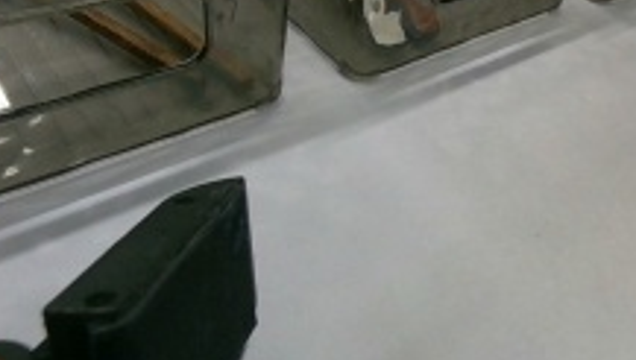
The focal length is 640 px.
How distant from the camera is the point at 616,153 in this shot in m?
0.259

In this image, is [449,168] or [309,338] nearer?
[309,338]

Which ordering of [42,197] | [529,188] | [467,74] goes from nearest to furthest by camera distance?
[42,197] → [529,188] → [467,74]

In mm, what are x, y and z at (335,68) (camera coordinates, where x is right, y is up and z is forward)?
(9, 49, 281)

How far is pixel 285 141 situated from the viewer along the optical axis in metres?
0.247

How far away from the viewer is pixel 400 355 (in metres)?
0.190

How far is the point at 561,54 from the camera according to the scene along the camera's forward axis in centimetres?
30.7

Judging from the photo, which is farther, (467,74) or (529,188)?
(467,74)

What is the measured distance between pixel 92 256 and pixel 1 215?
1.26 inches

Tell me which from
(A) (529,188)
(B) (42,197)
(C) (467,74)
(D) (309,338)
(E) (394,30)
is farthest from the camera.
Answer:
(C) (467,74)

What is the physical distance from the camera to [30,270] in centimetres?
20.2

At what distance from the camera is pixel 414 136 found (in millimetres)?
256

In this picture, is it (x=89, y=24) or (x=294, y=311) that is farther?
(x=89, y=24)

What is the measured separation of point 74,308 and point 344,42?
0.215 m

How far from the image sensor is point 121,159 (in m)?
0.234

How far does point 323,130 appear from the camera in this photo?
25.3cm

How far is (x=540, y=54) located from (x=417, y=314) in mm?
170

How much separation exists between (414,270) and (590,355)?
6.3cm

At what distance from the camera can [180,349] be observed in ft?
0.252

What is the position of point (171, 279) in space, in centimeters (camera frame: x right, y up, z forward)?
(-1.6, -1.1, 7.5)

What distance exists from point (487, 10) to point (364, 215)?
131mm

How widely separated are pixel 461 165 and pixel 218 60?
9.9 cm

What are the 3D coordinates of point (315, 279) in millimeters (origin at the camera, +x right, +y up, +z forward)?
(0, -31, 206)
